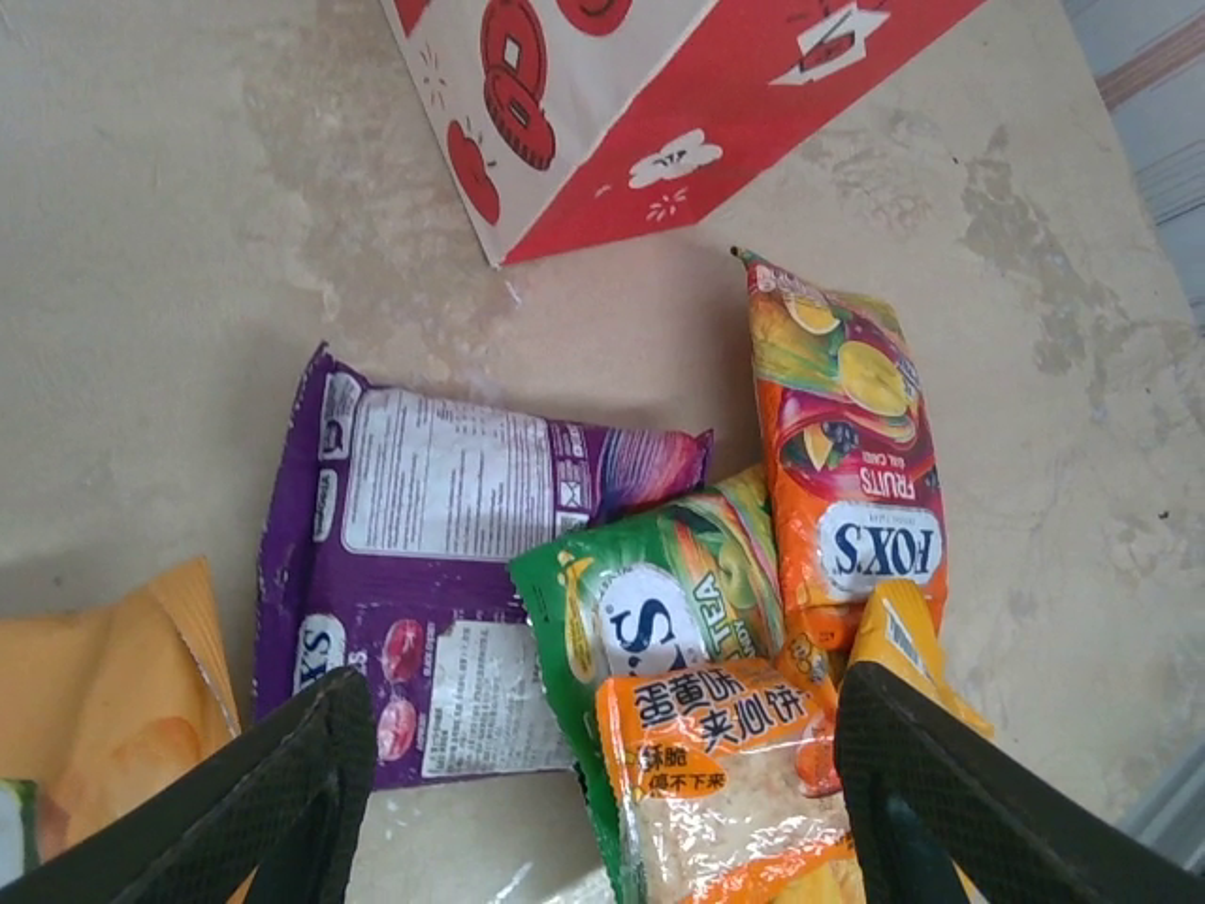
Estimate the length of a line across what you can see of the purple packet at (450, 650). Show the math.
Real size ≈ 11.8 cm
Edge pixels: (421, 782), (504, 411)
Apparent size = sqrt((504 - 421)^2 + (782 - 411)^2) = 380 px
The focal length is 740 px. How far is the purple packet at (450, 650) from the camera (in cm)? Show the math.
Distance from the camera = focal length * real size / apparent size = 740 * 11.8 / 380 = 23.0 cm
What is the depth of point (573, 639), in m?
0.214
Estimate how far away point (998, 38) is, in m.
0.511
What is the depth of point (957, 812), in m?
0.068
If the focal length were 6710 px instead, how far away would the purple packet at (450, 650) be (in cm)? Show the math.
Distance from the camera = focal length * real size / apparent size = 6710 * 11.8 / 380 = 208.4 cm
